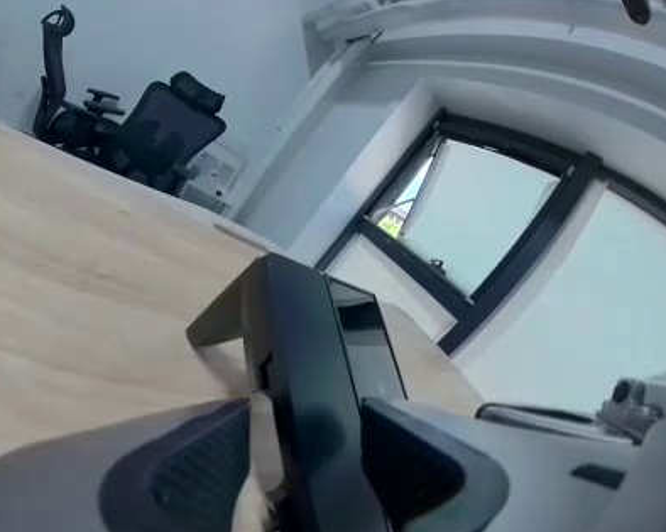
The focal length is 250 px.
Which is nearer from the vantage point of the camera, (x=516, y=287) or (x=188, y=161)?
(x=516, y=287)

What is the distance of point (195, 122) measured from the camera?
1.17 m

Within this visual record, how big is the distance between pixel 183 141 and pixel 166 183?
0.24 meters

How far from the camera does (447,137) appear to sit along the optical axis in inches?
53.35

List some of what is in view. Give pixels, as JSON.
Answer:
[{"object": "black telephone handset", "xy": [315, 441]}]

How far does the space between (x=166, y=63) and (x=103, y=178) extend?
74.12 inches

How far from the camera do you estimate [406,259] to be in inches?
49.86

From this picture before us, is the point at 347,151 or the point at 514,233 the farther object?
the point at 347,151

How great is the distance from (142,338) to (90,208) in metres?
0.17

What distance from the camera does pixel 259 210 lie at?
190.2 cm

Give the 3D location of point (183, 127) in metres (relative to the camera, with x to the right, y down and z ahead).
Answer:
(-0.778, -0.752, 1.134)

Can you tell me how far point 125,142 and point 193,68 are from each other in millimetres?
910

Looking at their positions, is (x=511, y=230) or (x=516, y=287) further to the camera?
(x=511, y=230)

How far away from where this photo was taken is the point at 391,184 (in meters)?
1.49

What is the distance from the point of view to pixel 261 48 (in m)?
1.56

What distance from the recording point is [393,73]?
1.43 meters

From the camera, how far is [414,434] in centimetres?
6.2

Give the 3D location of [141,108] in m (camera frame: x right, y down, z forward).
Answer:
(-0.983, -0.848, 1.009)
